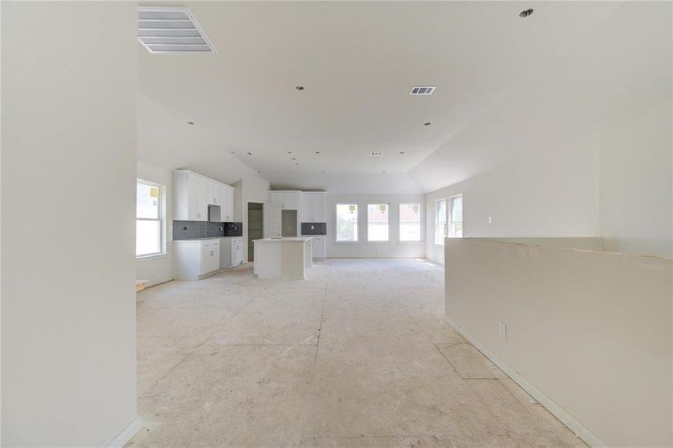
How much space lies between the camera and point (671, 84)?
2391 millimetres

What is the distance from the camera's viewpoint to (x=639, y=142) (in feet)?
9.09

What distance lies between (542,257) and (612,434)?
1033mm

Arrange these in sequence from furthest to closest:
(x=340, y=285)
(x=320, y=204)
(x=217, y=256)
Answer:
(x=320, y=204), (x=217, y=256), (x=340, y=285)

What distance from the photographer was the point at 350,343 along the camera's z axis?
2793 mm

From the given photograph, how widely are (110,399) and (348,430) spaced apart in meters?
1.35

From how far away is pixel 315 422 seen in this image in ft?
5.54

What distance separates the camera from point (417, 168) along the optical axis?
25.4 ft

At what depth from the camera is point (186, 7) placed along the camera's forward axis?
2045mm

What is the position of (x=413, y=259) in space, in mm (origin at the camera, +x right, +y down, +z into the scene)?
(2847, 1313, 9688)

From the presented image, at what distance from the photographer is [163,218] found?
18.9ft

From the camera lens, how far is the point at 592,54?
2.46 metres

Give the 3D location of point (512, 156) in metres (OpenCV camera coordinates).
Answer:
(3.18, -1.22, 4.74)

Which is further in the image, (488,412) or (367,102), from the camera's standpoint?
(367,102)

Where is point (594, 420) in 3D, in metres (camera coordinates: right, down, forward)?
(1.47, 1.13, 1.50)

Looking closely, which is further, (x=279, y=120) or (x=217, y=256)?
(x=217, y=256)

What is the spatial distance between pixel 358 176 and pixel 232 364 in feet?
23.6

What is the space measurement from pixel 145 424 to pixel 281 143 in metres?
4.90

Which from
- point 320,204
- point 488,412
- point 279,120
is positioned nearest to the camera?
point 488,412

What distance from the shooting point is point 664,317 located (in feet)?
3.98

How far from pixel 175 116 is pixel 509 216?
20.3 feet

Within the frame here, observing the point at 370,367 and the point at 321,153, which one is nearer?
the point at 370,367

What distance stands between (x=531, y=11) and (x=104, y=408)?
12.7ft
